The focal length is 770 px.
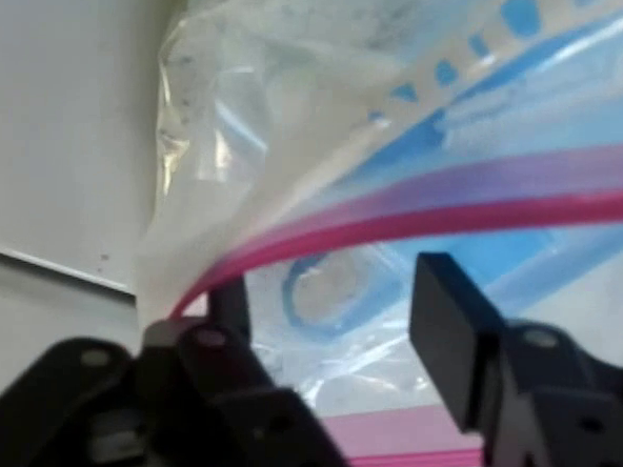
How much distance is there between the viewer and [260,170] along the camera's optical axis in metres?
0.19

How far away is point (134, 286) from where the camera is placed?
0.23m

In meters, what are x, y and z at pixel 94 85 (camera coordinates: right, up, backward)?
(-0.059, 0.041, -0.204)

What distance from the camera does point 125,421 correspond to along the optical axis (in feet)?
0.37

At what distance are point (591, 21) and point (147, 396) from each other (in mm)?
152

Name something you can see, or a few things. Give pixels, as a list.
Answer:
- blue scoop [502, 248]
- clear zip bag [244, 89]

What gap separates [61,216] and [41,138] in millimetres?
23

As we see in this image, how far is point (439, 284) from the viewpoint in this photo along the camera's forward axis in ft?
0.51

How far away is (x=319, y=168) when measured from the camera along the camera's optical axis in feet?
0.61

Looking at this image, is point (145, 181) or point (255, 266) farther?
point (145, 181)

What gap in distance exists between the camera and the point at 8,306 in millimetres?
211

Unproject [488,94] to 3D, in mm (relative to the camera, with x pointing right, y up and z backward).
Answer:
(43, 35, -201)

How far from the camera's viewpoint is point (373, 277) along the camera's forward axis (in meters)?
0.21

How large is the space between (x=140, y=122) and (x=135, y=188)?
1.9 cm

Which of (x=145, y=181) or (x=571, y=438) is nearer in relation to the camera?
(x=571, y=438)

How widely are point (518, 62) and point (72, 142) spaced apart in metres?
0.12

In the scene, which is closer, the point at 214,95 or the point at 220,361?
the point at 220,361

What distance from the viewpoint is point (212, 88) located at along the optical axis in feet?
0.65
